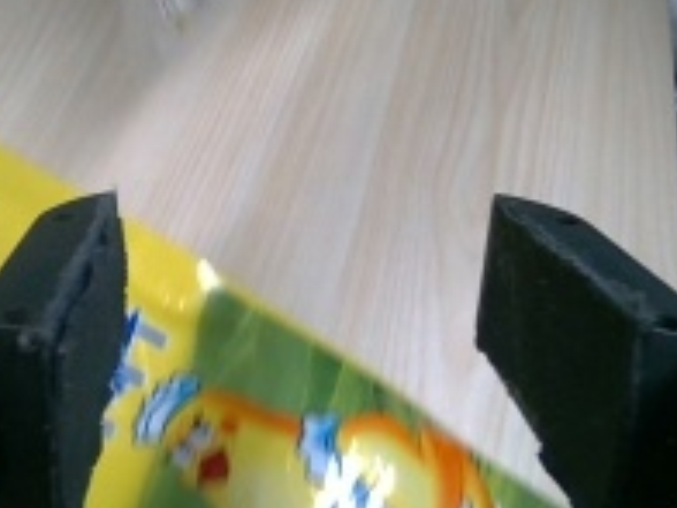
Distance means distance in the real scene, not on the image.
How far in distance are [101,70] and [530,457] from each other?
162mm

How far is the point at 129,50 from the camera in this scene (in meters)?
0.229

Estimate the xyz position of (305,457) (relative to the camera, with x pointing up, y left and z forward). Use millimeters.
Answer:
(-42, 7, 157)

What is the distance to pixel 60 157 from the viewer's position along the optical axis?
20.1 cm

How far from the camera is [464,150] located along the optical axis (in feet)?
0.821

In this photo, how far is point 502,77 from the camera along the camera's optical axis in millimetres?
276

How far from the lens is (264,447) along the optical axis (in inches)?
6.10

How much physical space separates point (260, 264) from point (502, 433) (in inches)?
2.98

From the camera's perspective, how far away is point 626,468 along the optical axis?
3.13 inches

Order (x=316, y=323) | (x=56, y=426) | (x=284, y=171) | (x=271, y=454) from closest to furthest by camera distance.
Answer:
(x=56, y=426) → (x=271, y=454) → (x=316, y=323) → (x=284, y=171)

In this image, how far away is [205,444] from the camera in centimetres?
15.1

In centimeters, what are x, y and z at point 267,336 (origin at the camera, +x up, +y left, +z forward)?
(-1.9, 1.7, 17.6)

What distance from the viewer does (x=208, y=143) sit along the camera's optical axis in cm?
22.0

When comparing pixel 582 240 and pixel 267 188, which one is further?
pixel 267 188

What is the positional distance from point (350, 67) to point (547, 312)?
0.589 feet

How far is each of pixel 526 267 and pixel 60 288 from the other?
5.5 centimetres

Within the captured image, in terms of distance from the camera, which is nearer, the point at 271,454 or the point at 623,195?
the point at 271,454

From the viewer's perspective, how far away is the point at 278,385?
0.545 feet

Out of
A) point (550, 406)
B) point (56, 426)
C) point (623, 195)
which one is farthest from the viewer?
point (623, 195)

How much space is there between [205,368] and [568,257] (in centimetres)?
9.5

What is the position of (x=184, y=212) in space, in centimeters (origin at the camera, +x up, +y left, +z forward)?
(1.2, 4.3, 20.5)

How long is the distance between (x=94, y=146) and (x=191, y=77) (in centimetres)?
4.2

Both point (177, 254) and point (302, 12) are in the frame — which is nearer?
point (177, 254)
